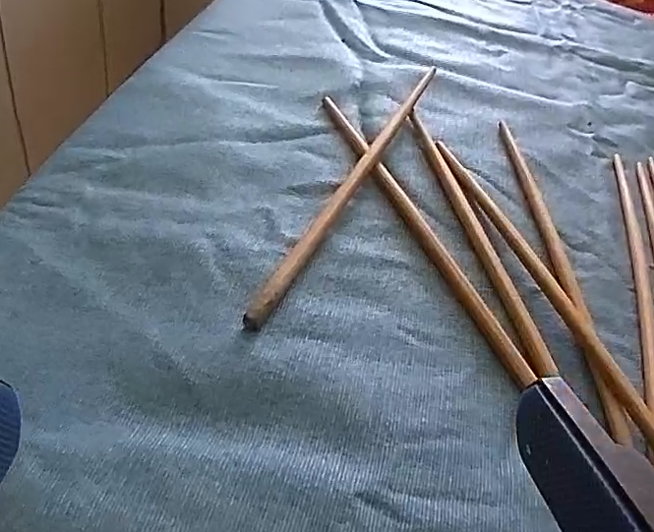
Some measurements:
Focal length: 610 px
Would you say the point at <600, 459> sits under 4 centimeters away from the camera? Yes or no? no
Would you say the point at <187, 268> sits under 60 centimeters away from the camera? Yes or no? yes
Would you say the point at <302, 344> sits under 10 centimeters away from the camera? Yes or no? no
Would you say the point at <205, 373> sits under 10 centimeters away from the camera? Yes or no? no
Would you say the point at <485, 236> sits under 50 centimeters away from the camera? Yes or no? yes
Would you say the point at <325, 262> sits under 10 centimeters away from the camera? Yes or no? no
